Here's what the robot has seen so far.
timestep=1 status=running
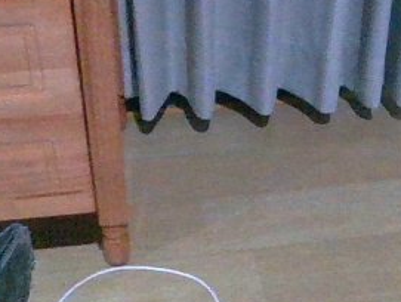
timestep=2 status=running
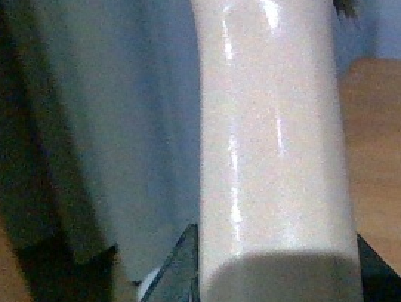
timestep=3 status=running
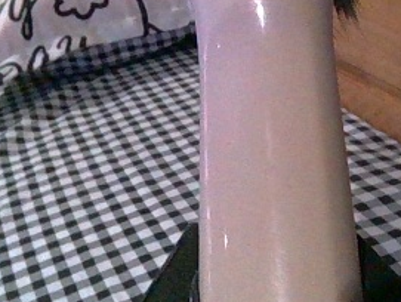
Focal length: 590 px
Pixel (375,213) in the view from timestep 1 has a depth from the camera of 99 cm.
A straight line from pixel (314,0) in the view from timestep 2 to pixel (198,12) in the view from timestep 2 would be 2 cm long.
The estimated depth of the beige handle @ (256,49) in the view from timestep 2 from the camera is 9 cm.
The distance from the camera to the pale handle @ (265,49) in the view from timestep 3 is 9 cm.
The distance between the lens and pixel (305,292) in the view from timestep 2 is 8 cm.
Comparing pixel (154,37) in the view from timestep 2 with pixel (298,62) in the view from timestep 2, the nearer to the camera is pixel (298,62) in the view from timestep 2.
